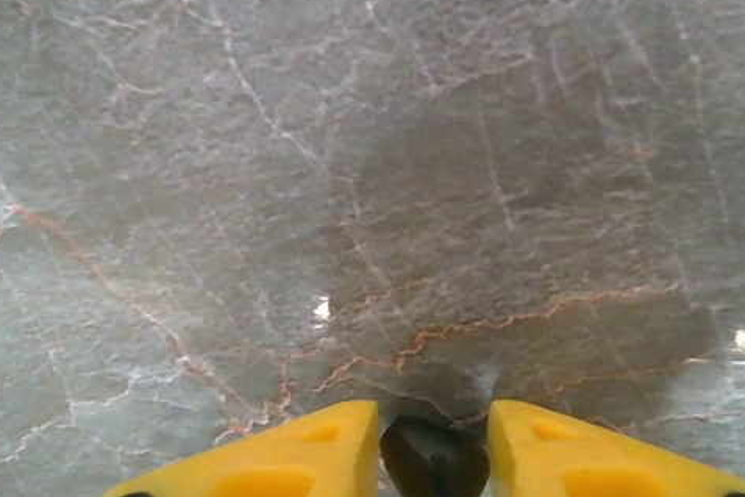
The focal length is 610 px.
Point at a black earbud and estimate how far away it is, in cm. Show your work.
Location: (431, 491)
Endpoints: (400, 492), (488, 476)
Size in the image = √((488 − 400)² + (492 − 476)²) = 89 px
Actual size ≈ 1.3 cm
Distance = focal length × actual size ÷ size in the image = 610 × 1.3 ÷ 89 = 8.9 cm
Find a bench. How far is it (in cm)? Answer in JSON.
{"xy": [477, 63], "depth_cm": 7.2}
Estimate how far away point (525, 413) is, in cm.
8.3
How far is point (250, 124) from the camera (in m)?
0.081
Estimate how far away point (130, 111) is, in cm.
8.4
